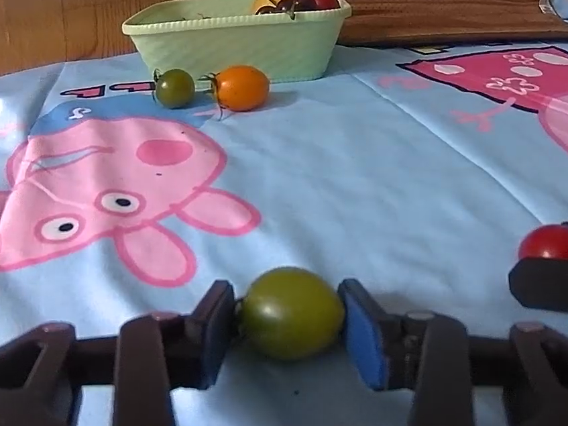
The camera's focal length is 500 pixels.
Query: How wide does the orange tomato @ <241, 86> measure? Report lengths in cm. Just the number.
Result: 3.5
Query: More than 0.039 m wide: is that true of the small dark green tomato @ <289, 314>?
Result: No
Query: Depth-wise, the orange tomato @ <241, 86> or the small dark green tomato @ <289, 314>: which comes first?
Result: small dark green tomato
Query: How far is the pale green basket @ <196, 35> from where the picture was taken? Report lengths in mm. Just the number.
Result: 335
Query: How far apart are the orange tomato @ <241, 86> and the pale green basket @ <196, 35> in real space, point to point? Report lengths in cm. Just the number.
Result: 6.2
